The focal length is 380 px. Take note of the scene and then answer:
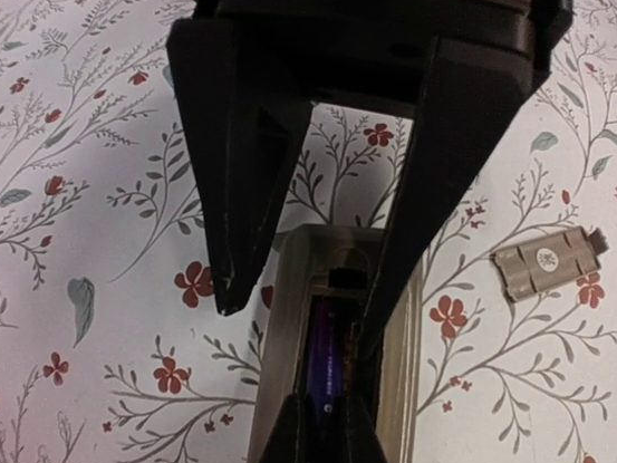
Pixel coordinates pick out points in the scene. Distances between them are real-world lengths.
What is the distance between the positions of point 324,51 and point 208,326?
99 millimetres

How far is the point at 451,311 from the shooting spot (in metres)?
0.135

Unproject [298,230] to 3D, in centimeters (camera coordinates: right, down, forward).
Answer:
(-0.3, 0.0, 13.1)

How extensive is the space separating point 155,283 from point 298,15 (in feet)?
0.360

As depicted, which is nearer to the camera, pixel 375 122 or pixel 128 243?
pixel 128 243

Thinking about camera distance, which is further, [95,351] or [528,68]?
[95,351]

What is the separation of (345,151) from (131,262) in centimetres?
10.3

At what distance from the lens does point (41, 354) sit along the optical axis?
0.122 meters

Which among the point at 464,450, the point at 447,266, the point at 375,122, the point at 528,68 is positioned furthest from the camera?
the point at 375,122

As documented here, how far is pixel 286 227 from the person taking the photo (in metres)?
0.150

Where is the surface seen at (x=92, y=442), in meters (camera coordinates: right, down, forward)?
(-0.079, 0.077, 0.109)

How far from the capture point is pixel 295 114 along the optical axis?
120 millimetres

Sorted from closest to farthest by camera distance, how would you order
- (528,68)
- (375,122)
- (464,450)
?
(528,68) < (464,450) < (375,122)

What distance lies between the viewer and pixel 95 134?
17.1 centimetres

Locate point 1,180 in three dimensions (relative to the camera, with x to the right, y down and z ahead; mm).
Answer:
(-166, -25, 159)

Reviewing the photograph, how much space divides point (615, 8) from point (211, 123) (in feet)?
1.548

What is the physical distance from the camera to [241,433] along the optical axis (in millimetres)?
115

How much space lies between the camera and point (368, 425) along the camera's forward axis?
76 millimetres

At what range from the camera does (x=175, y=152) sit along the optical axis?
0.166m

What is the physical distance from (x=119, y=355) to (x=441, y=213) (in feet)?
0.393

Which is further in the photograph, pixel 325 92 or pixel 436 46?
pixel 325 92

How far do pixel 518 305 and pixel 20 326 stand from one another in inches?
8.10

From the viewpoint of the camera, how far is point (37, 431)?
0.355 feet
